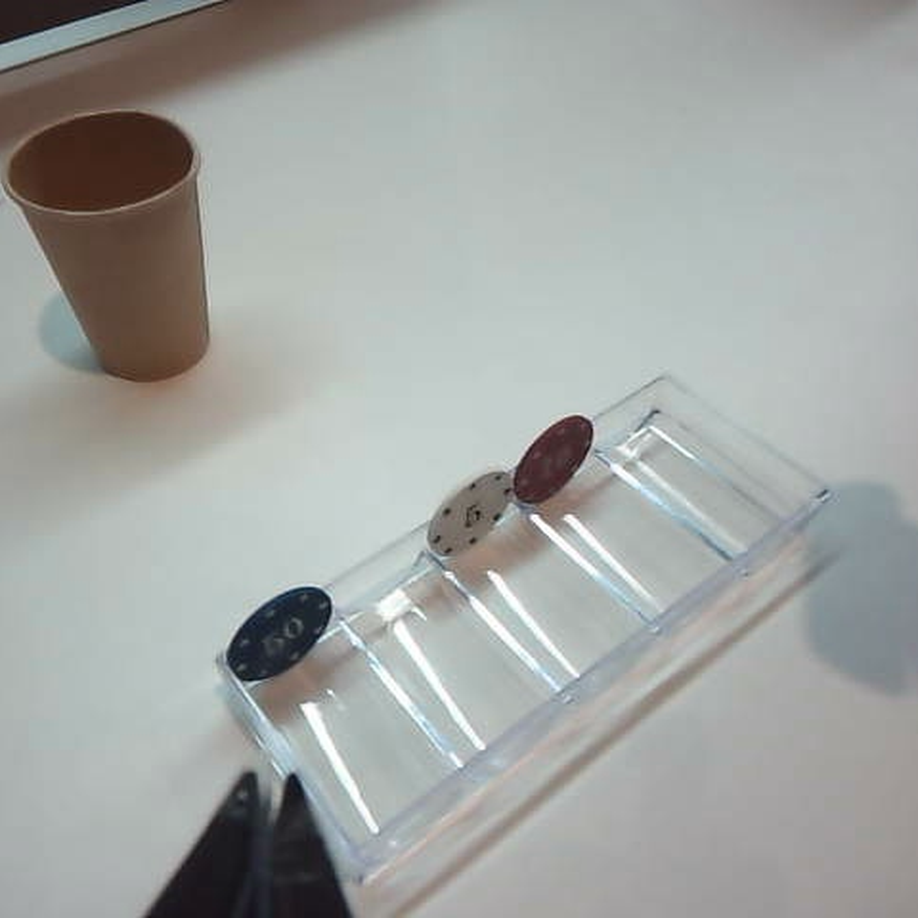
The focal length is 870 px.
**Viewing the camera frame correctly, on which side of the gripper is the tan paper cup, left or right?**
left

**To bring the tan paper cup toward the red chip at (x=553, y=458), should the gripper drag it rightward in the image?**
yes

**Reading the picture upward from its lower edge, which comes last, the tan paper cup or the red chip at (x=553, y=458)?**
the tan paper cup

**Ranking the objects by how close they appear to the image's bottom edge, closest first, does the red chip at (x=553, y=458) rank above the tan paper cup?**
yes

